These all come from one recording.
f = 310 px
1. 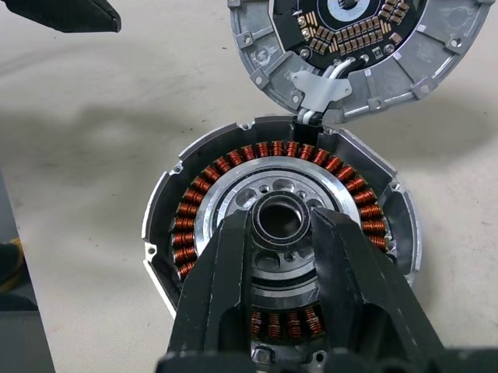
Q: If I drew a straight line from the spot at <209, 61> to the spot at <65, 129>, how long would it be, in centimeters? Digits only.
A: 9.7
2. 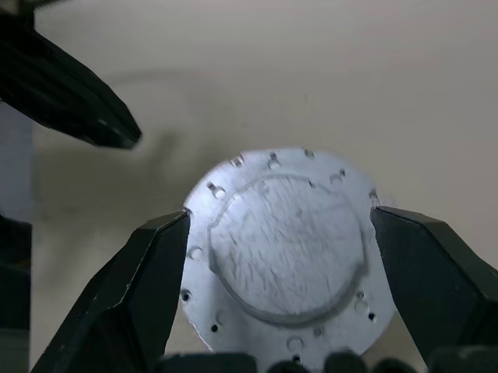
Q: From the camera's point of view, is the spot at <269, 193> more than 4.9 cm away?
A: yes
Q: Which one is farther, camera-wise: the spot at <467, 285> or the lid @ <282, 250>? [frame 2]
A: lid @ <282, 250>
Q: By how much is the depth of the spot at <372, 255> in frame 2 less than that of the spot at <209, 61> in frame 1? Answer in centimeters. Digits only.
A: 9.1
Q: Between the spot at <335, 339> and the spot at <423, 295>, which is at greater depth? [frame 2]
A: spot at <335, 339>
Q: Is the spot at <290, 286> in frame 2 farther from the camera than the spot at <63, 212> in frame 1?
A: no
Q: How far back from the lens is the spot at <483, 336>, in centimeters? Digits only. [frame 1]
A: 10.7
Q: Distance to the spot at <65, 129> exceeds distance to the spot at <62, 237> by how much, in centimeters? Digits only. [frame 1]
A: 3.5
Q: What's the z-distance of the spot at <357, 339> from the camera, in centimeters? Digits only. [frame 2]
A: 10.5
